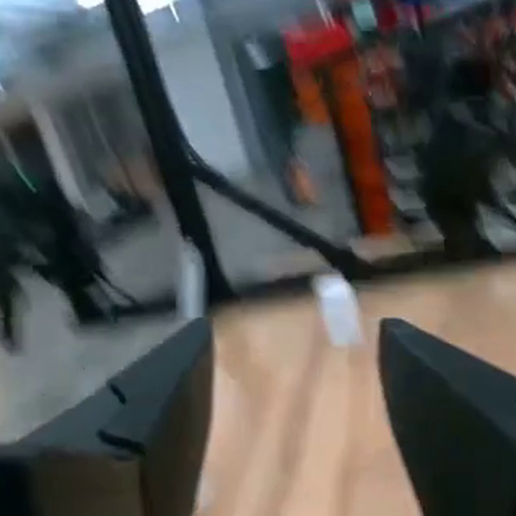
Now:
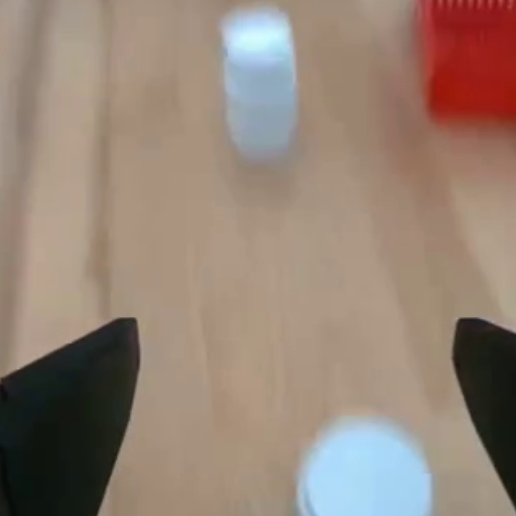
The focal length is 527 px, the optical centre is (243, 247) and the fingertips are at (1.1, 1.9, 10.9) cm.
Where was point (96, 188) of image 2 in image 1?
out of view
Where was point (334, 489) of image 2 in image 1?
out of view
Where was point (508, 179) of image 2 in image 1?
out of view
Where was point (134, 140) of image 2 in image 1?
[368, 484]
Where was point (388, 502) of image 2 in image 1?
out of view
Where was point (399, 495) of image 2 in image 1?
out of view
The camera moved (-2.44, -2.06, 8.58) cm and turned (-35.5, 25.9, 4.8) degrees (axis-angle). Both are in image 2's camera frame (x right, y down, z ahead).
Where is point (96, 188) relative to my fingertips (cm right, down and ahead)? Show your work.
Same point in image 1: out of view, so can't triangulate
Estimated depth ~ 30.5 cm
Right of the camera = (x - centre x) * depth / focal length = (96 - 243) * 30.5 / 527 = -8.5 cm
Down from the camera = (y - centre y) * depth / focal length = (188 - 247) * 30.5 / 527 = -3.4 cm
From the fingertips = (right, down, depth) - fingertips = (-8.5, -3.4, 30.5) - (1.1, 1.9, 10.9) = (-9.6, -5.3, 19.6) cm
Between the fingers? no
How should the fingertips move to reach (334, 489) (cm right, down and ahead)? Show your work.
Same point in image 1: out of view, so can't triangulate
Estimated depth ~ 16.9 cm
Right of the camera = (x - centre x) * depth / focal length = (334 - 243) * 16.9 / 527 = 2.9 cm
Down from the camera = (y - centre y) * depth / focal length = (489 - 247) * 16.9 / 527 = 7.8 cm
From the fingertips = (right, down, depth) - fingertips = (2.9, 7.8, 16.9) - (1.1, 1.9, 10.9) = (1.8, 5.9, 6.0) cm
Between the fingers? no
